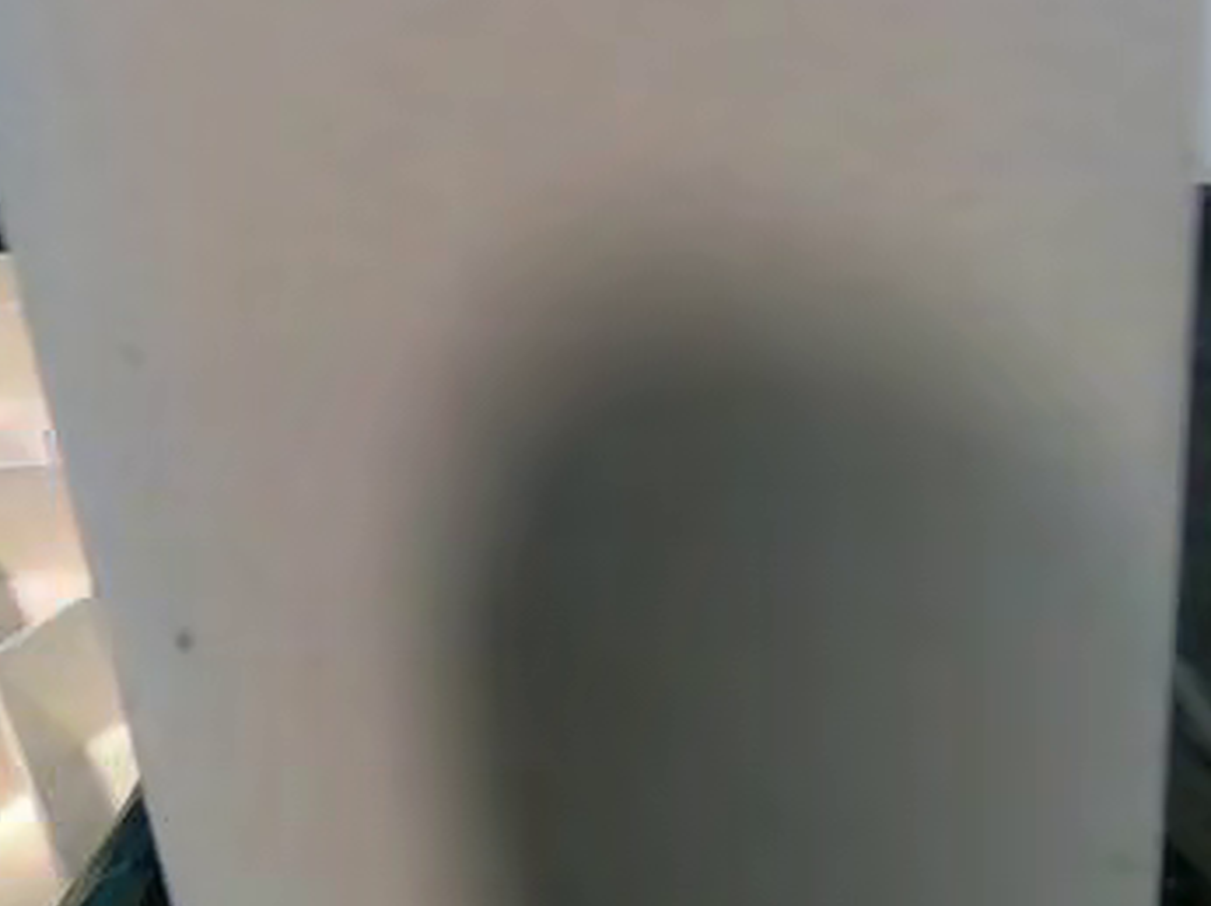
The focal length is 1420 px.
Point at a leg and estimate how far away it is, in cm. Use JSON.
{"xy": [610, 348], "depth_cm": 5.1}
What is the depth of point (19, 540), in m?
0.351
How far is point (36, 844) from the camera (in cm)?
26.8
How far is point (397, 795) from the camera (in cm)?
5.5
